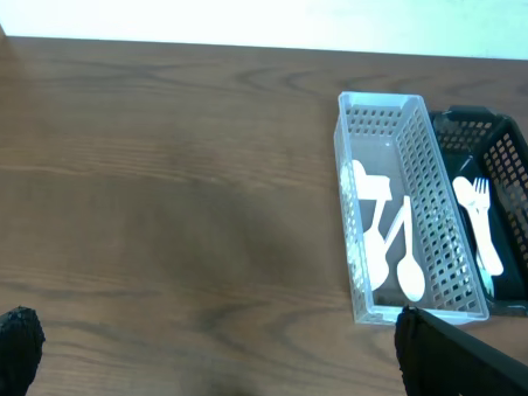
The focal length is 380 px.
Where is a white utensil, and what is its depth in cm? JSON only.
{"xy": [483, 238], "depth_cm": 52.8}
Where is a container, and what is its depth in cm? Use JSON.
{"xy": [485, 151], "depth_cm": 58.5}
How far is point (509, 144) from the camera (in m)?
0.545
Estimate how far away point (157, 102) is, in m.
0.703
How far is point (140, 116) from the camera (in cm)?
68.6
